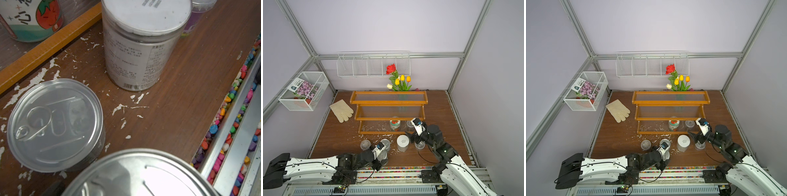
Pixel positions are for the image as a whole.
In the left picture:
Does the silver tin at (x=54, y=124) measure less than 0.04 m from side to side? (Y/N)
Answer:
N
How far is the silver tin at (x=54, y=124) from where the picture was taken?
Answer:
4.9 in
